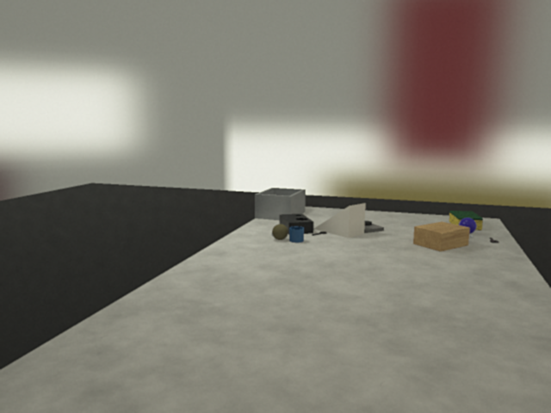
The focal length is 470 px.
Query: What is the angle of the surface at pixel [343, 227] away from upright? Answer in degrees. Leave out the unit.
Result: 0
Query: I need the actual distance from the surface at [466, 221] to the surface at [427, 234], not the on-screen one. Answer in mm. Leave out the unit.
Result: 189
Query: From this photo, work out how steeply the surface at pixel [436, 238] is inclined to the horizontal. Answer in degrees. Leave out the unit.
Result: 90
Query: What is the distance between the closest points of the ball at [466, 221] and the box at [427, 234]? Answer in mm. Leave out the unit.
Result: 78
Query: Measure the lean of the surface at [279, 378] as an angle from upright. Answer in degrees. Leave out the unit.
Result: 90
